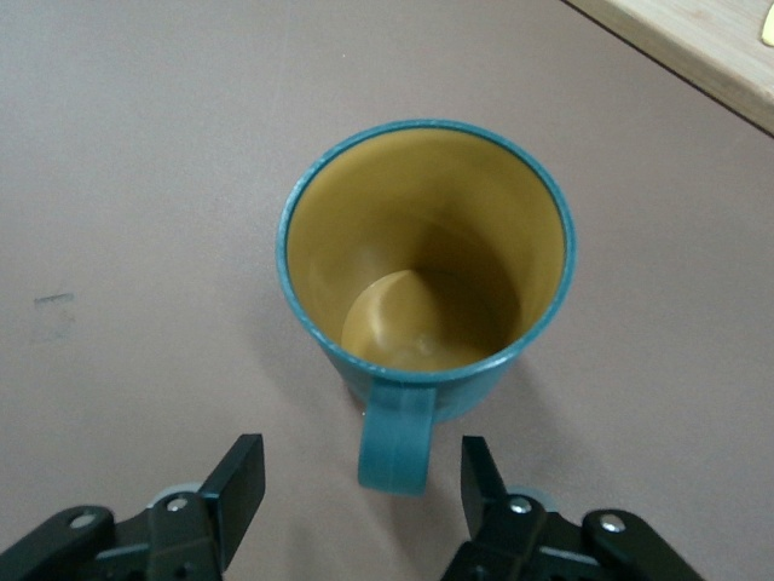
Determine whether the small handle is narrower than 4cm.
yes

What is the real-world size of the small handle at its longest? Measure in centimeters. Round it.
Looks like 3cm.

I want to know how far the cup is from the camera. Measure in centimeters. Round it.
I'd say 20cm.

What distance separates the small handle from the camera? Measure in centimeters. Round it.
The camera is 12cm from the small handle.

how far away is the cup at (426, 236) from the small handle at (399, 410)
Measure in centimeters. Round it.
About 10cm.

